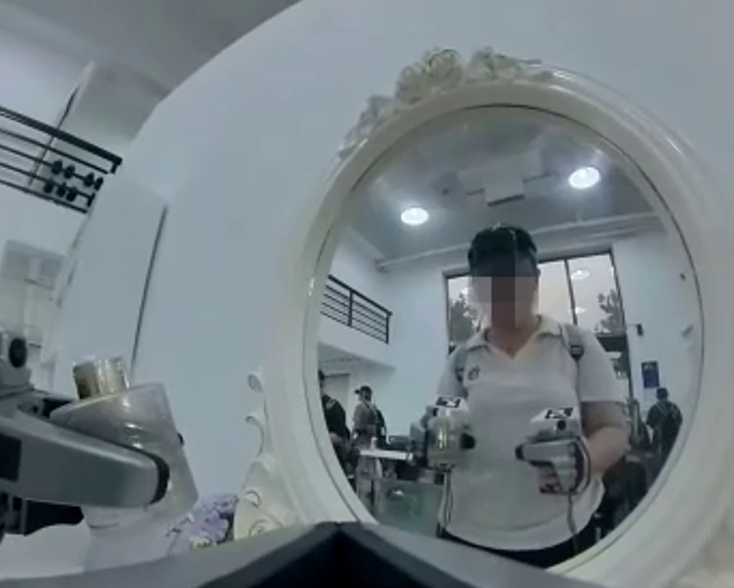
Operator: What's the distance to the container seen at (110, 413) from the camera position?
Robot: 111 mm.
Operator: Relative to the spot at pixel (617, 552), how far back does the spot at pixel (312, 320) sit?
Robot: 278 mm.
Operator: How far do you reckon the container seen at (110, 413) is from the spot at pixel (617, 552)?
Robot: 357 mm.
Operator: Which one is less deep in the scene, the spot at pixel (71, 189) or the spot at pixel (318, 112)?
Robot: The spot at pixel (318, 112).
Operator: How far is the spot at pixel (245, 456) from where the picture was taken?
Robot: 461 mm.
